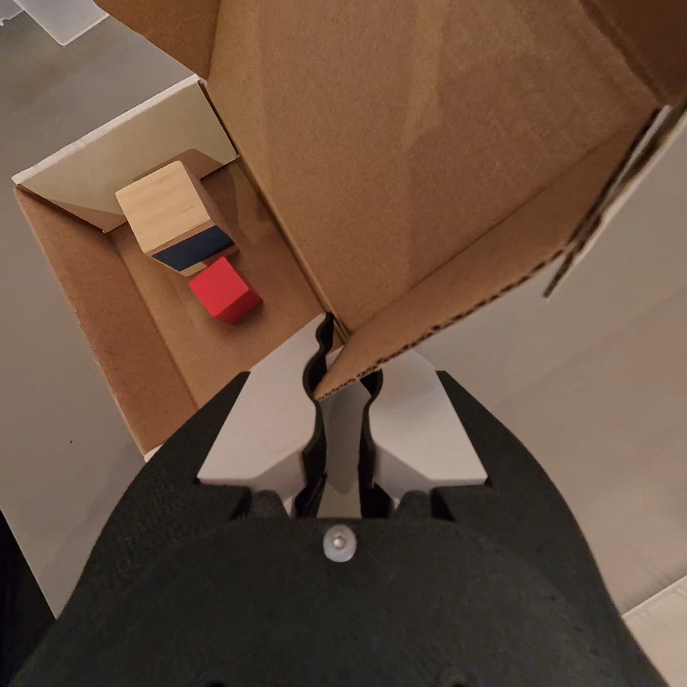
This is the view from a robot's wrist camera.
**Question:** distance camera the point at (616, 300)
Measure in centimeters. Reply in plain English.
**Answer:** The estimated depth of the point at (616, 300) from the camera is 17.3 cm.

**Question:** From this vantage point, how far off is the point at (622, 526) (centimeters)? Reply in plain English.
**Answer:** The distance from the camera to the point at (622, 526) comes out to 16.1 cm.

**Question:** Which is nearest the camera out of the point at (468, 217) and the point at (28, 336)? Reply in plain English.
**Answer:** Checking the point at (468, 217) against the point at (28, 336), the one with less depth is the point at (468, 217).

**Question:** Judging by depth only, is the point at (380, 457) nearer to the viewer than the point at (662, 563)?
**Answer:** Yes.

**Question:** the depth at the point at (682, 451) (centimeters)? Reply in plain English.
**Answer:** Along the camera's viewing axis, the point at (682, 451) is 16.3 cm out.

